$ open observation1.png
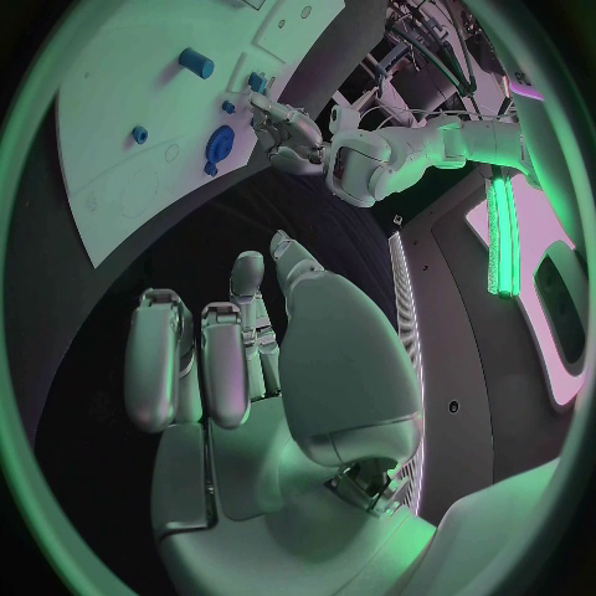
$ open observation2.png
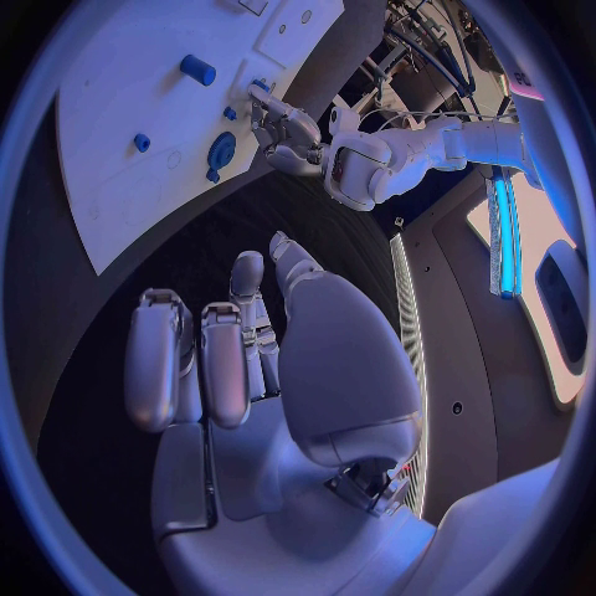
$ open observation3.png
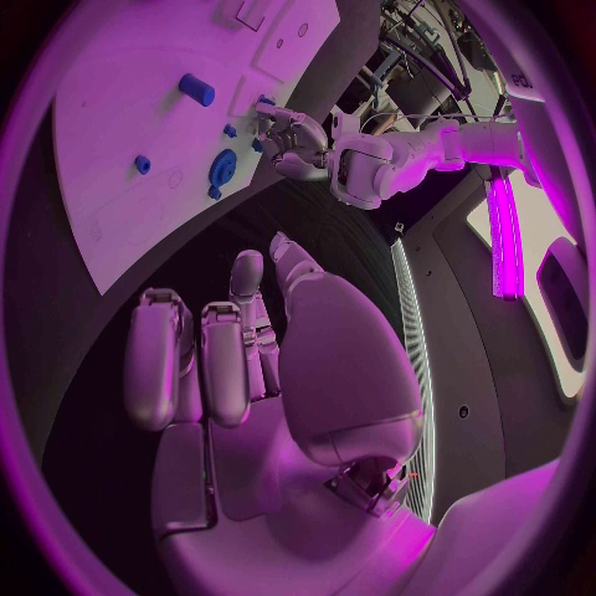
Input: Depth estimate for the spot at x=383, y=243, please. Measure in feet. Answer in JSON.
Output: {"answer_ft": 7.8}
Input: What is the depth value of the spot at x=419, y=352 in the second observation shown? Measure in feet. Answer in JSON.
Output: {"answer_ft": 4.0}
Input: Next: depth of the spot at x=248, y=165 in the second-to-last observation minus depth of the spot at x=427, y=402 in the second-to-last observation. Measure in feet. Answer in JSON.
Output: {"answer_ft": -1.8}
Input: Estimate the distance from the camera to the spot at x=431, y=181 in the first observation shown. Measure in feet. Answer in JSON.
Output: {"answer_ft": 6.5}
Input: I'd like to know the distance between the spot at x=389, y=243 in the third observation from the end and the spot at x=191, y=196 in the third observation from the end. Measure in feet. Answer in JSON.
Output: {"answer_ft": 9.7}
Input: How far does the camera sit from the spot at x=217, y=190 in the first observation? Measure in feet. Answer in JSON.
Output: {"answer_ft": 1.2}
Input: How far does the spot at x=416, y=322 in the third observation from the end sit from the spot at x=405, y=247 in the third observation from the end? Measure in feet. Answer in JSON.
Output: {"answer_ft": 4.0}
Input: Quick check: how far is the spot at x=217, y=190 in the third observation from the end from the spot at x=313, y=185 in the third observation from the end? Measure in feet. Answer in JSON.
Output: {"answer_ft": 4.4}
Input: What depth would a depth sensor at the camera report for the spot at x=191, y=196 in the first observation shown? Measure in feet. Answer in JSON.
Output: {"answer_ft": 0.9}
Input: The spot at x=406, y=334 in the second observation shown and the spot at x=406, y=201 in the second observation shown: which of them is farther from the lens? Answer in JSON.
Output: {"answer": "spot at x=406, y=201 in the second observation shown"}
